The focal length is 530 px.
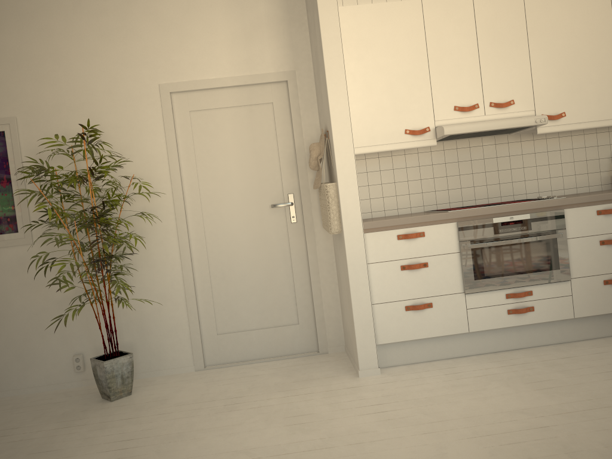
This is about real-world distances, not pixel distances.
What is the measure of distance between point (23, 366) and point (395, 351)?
255 cm

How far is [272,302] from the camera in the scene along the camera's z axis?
382cm

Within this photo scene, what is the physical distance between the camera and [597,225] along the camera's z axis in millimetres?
3346

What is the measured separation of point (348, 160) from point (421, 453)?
168 cm

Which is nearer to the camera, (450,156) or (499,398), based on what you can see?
(499,398)

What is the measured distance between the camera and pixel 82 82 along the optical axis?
3.65 metres

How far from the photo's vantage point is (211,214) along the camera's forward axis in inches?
149

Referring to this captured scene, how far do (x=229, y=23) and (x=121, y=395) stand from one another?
2.59 m

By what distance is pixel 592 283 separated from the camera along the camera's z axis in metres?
3.36

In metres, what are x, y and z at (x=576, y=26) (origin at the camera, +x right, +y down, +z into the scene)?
(1.80, -1.33, 3.53)

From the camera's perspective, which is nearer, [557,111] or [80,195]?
[80,195]

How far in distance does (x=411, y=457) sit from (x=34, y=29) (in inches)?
140

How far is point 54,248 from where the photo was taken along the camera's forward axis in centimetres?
367

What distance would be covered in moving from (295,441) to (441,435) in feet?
2.16

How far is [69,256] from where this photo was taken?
145 inches

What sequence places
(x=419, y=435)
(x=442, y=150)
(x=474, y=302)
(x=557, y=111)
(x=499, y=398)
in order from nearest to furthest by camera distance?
(x=419, y=435), (x=499, y=398), (x=474, y=302), (x=557, y=111), (x=442, y=150)

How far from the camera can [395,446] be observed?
7.46ft

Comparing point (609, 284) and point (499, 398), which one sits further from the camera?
point (609, 284)

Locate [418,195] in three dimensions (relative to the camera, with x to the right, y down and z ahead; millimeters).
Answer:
(810, -220, 3831)

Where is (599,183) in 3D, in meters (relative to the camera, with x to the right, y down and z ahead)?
(2.17, -0.31, 3.92)

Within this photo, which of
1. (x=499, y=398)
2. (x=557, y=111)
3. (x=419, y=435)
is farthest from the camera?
(x=557, y=111)

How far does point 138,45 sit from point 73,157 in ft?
2.96

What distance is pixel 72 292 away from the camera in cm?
369
